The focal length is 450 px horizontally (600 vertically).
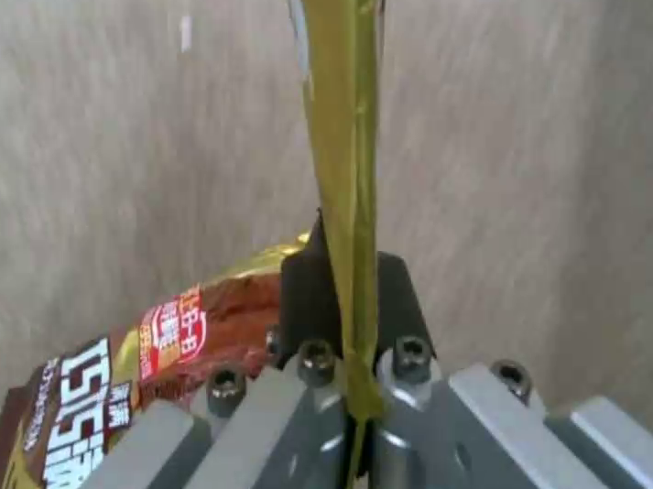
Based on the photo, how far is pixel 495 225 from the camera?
0.748ft

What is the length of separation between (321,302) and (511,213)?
0.15 metres

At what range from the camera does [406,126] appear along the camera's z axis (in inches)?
9.17

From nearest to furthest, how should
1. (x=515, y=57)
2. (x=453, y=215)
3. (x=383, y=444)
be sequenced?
(x=383, y=444) → (x=453, y=215) → (x=515, y=57)

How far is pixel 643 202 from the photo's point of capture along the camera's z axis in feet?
0.82

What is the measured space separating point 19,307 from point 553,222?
250mm

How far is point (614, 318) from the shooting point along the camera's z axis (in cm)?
22.6

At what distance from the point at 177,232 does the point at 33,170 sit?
0.07m

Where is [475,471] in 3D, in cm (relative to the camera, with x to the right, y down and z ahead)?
(2.5, 2.9, 7.8)

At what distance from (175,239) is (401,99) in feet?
0.42

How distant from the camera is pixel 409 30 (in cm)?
25.0

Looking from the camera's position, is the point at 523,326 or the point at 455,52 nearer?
the point at 523,326

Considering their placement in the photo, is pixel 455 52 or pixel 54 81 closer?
pixel 54 81

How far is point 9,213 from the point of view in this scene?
0.18m

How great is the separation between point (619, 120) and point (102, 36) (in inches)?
11.06

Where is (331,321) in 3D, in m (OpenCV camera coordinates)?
(0.001, 0.014, 0.107)

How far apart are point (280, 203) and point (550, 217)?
0.454 ft

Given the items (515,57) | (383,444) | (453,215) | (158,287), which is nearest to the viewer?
(383,444)

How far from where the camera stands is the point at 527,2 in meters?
0.27

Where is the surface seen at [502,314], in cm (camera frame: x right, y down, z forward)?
(8.2, 2.5, 21.5)

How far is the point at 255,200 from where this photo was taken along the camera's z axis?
207 mm

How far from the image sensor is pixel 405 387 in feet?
0.31

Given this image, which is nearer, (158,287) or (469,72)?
(158,287)
